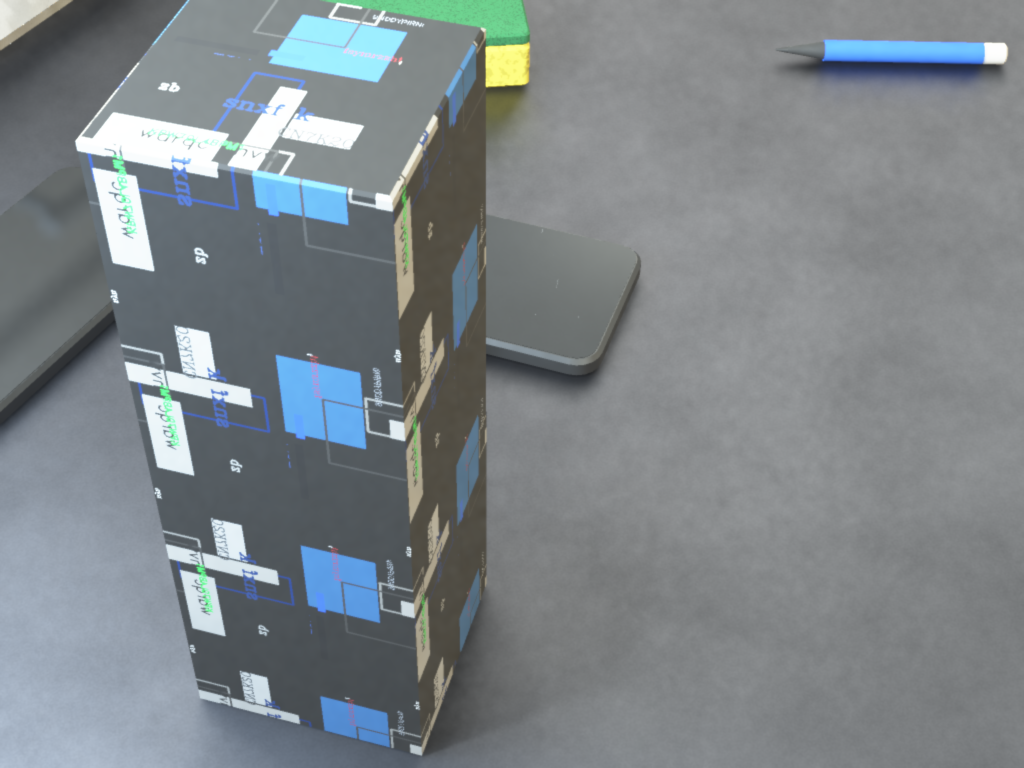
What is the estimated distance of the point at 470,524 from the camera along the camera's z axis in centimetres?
47.0

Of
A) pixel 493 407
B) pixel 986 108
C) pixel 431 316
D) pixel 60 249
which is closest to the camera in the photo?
pixel 431 316

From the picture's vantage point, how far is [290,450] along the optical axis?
38.8cm

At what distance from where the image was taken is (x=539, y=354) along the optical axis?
1.902 ft

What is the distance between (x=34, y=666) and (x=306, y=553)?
4.99 inches

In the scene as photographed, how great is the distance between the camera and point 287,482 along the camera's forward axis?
39.8cm

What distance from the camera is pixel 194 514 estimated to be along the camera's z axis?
41.8cm

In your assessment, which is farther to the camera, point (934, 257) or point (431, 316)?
point (934, 257)

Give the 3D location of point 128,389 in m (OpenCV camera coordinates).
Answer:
(-0.137, 0.002, 0.575)

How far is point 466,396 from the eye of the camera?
16.88 inches

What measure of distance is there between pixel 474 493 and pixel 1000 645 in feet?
0.570

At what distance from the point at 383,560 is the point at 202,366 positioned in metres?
0.071

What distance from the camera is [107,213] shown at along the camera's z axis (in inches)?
13.75

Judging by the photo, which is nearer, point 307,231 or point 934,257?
point 307,231

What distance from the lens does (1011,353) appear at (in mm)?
593

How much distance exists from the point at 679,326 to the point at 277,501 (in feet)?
0.779

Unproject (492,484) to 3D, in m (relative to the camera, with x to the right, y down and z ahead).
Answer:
(-0.007, 0.034, 0.545)
